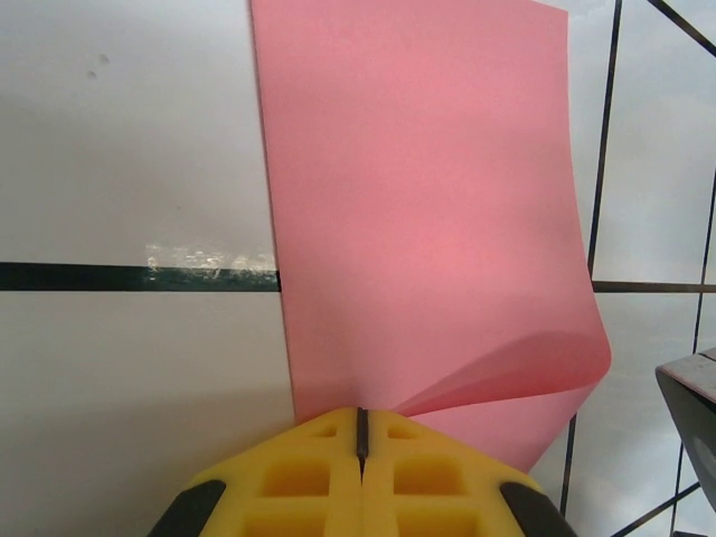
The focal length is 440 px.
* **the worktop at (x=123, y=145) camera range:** 7 cm
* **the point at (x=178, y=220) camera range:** 7 cm
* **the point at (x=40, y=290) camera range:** 6 cm
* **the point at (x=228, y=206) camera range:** 8 cm
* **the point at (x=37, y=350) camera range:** 6 cm
